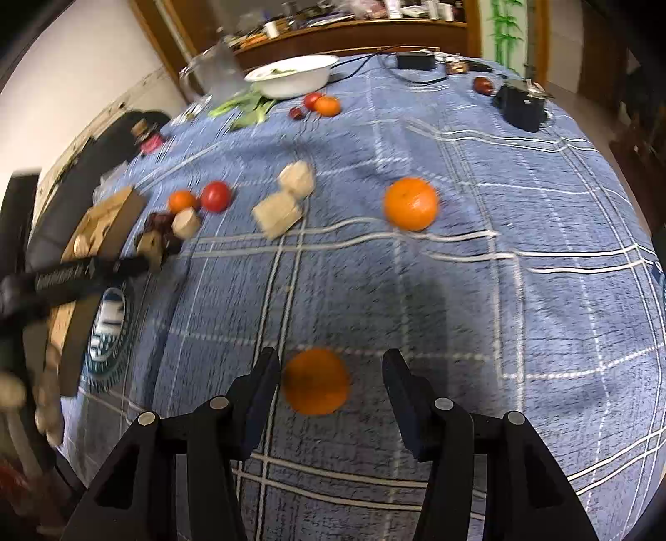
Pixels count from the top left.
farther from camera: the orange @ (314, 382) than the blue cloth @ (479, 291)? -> No.
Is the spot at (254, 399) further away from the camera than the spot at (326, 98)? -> No.
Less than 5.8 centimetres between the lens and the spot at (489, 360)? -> No.
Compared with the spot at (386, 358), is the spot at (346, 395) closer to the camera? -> No.
